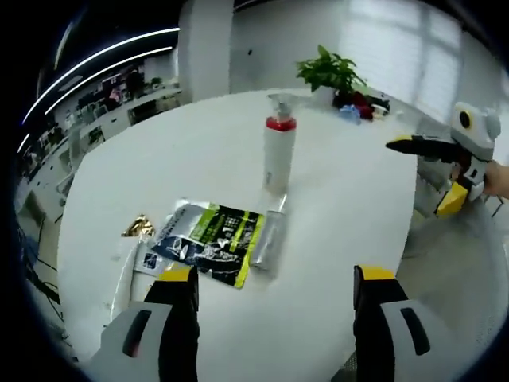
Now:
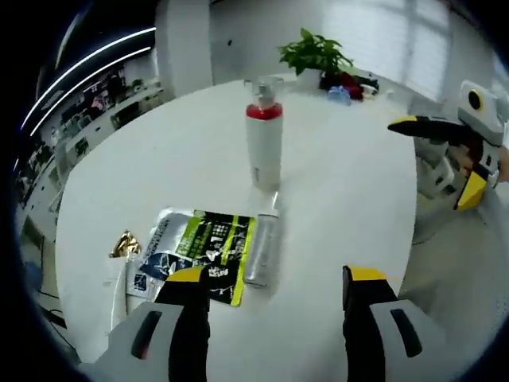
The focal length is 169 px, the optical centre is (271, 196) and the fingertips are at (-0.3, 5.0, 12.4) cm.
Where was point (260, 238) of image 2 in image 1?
[268, 232]
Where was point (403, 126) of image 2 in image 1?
[400, 144]
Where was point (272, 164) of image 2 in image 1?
[283, 170]
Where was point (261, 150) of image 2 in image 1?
[275, 158]
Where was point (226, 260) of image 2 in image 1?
[234, 248]
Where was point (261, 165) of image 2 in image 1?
[273, 170]
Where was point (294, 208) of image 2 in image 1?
[300, 210]
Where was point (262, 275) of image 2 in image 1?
[267, 262]
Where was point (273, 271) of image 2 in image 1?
[277, 260]
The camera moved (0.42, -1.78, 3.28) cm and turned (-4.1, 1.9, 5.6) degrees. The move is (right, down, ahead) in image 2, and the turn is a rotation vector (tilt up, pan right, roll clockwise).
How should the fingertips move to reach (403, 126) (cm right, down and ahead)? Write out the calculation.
Match in image 1: (400, 144)
Lens distortion: too large to triangulate
Depth ≈ 16.0 cm
Right of the camera ≈ 17.9 cm
Down from the camera ≈ -9.4 cm
Offset = (right, down, depth) − fingertips = (17.9, -9.4, 16.0) − (-0.3, 5.0, 12.4) = (18.2, -14.4, 3.6) cm
Would the fingertips close on that exact spot? no
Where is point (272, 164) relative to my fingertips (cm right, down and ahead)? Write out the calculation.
Match in image 1: (283, 170)
Lens distortion: small
Without the rotation = (283, 170) rotated by (4.1, -1.9, -5.6) degrees = (274, 157)
Parallax in y = 157 − 164 = -7 px, too small to triangulate
Depth ≈ 22.8 cm
Right of the camera = (x − centre x) × depth / focal length = (272 − 271) × 22.8 / 169 = 0.1 cm
Down from the camera = (y − centre y) × depth / focal length = (164 − 196) × 22.8 / 169 = -4.3 cm
Offset = (right, down, depth) − fingertips = (0.1, -4.3, 22.8) − (-0.3, 5.0, 12.4) = (0.4, -9.3, 10.4) cm
Would the fingertips close on that exact spot? no
